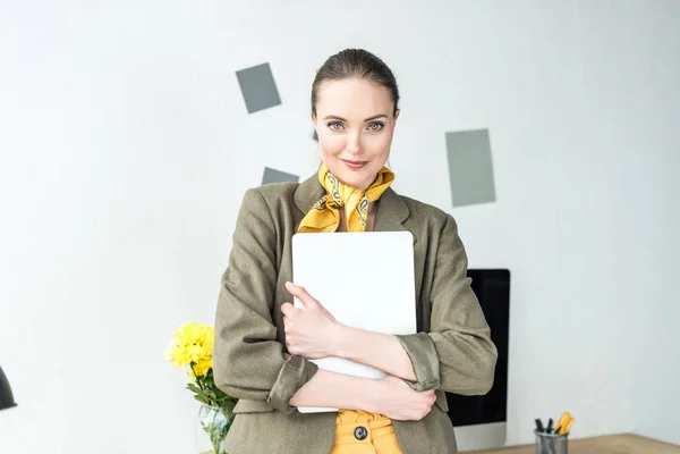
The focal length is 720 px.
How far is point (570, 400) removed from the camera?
2.18 metres

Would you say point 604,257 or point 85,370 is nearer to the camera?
point 85,370

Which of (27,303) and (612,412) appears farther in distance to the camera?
(612,412)

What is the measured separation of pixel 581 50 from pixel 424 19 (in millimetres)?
544

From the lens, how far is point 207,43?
1.79 m

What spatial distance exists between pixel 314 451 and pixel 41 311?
0.88 m

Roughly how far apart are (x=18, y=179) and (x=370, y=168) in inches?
35.3

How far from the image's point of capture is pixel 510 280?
2.04 meters

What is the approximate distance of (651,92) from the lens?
230 cm

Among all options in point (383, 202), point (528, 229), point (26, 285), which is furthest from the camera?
point (528, 229)

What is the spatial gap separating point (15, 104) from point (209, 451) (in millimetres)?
906

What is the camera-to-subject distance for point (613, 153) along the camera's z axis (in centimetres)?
224

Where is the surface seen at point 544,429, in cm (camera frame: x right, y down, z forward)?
(52, 51, 182)

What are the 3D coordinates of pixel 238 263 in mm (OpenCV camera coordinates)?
(-157, 57, 1106)

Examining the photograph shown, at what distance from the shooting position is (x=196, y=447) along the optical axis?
1.69 m

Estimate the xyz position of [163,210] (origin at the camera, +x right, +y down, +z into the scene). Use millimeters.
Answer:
(-429, -40, 1741)

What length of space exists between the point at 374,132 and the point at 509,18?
1.21 metres

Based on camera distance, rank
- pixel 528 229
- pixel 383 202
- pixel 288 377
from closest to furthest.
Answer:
pixel 288 377
pixel 383 202
pixel 528 229

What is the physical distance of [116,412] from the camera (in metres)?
1.68

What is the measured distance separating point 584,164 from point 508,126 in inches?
11.1

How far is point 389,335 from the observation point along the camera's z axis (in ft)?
3.50

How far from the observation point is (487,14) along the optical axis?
2.13 metres
